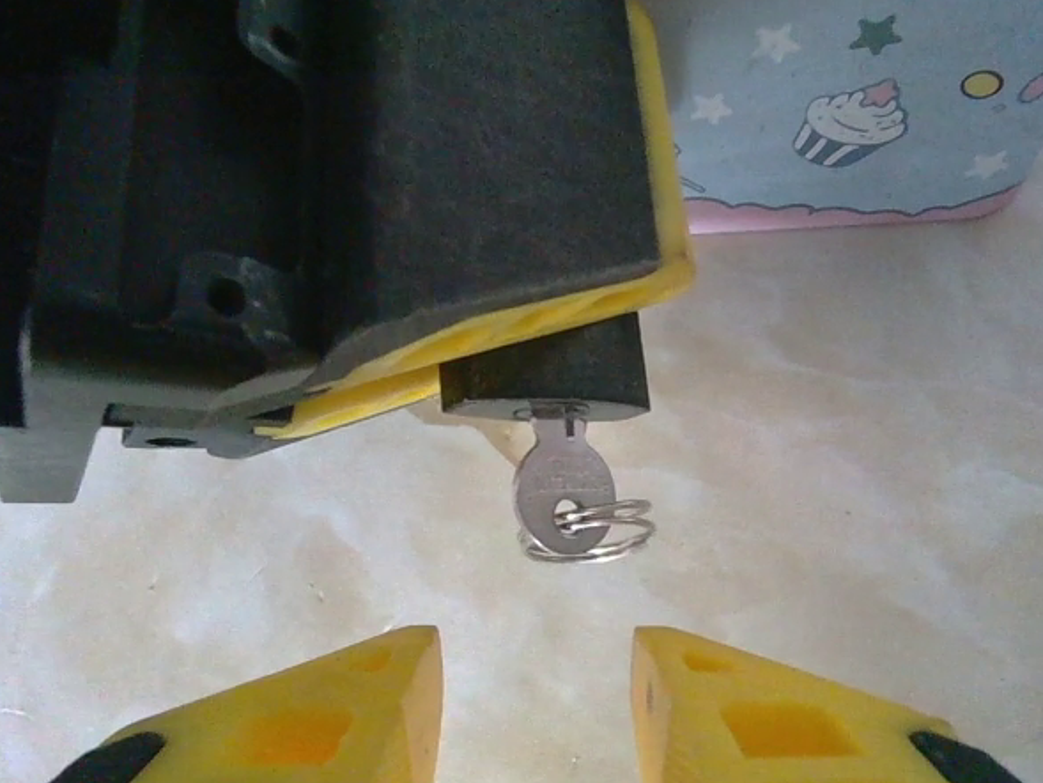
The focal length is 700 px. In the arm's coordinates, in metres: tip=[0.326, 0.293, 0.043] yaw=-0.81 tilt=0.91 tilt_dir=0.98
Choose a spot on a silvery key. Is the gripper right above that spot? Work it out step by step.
Silvery key: at (556, 477)
Spot straight below the gripper: (587, 674)
Offset right in the image ~ 0.001 m
Offset up in the image ~ 0.028 m
Image right, in the arm's axes = (cos(yaw), sin(yaw)) = (cos(-0.81), sin(-0.81)) = (0.689, -0.724)
Image up, in the arm's axes = (-sin(yaw), cos(yaw)) = (0.724, 0.689)
Move = offset right * image right + offset up * image up = 0.001 * (0.689, -0.724) + 0.028 * (0.724, 0.689) = (0.021, 0.019) m
Goal = tip + move = (0.326, 0.293) + (0.021, 0.019) = (0.347, 0.312) m
Distance to move = sqrt(0.021**2 + 0.019**2) = 0.028 m
Lined up (within 0.02 m)? 0.028 >= 0.02, so no
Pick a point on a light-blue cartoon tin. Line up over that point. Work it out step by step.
Light-blue cartoon tin: at (852, 108)
Spot straight below the gripper: (587, 674)
Offset right in the image ~ 0.053 m
Offset up in the image ~ 0.079 m
Image right, in the arm's axes = (cos(yaw), sin(yaw)) = (cos(-0.81), sin(-0.81)) = (0.689, -0.724)
Image up, in the arm's axes = (-sin(yaw), cos(yaw)) = (0.724, 0.689)
Move = offset right * image right + offset up * image up = 0.053 * (0.689, -0.724) + 0.079 * (0.724, 0.689) = (0.094, 0.016) m
Goal = tip + move = (0.326, 0.293) + (0.094, 0.016) = (0.420, 0.309) m
Distance to move = sqrt(0.094**2 + 0.016**2) = 0.095 m
Lined up before moving (within 0.02 m)? 0.095 >= 0.02, so no
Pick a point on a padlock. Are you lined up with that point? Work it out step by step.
Padlock: at (542, 383)
Spot straight below the gripper: (587, 674)
Offset right in the image ~ 0.003 m
Offset up in the image ~ 0.038 m
Image right, in the arm's axes = (cos(yaw), sin(yaw)) = (cos(-0.81), sin(-0.81)) = (0.689, -0.724)
Image up, in the arm's axes = (-sin(yaw), cos(yaw)) = (0.724, 0.689)
Move = offset right * image right + offset up * image up = 0.003 * (0.689, -0.724) + 0.038 * (0.724, 0.689) = (0.030, 0.024) m
Goal = tip + move = (0.326, 0.293) + (0.030, 0.024) = (0.356, 0.317) m
Distance to move = sqrt(0.030**2 + 0.024**2) = 0.038 m
Lined up (within 0.02 m)? 0.038 >= 0.02, so no
